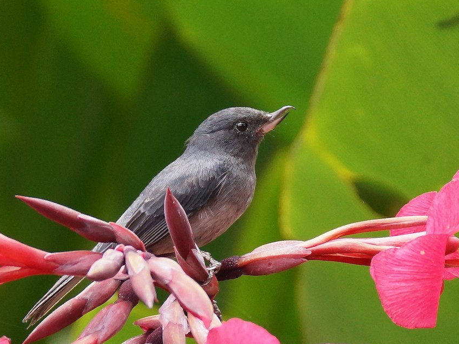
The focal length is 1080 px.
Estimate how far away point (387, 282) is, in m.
0.342
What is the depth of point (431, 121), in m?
0.477
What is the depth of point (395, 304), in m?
0.342
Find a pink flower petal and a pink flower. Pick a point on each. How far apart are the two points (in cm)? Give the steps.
Pink flower petal: at (411, 280), depth ~ 34.1 cm
Pink flower: at (431, 249), depth ~ 34.0 cm
Offset in the image plane ~ 1.2 cm
Depth offset = 34.1 - 34.0 = 0.1 cm
Total distance = sqrt(offset in the image plane**2 + depth offset**2) = sqrt(1.2**2 + 0.1**2) = 1.2 cm
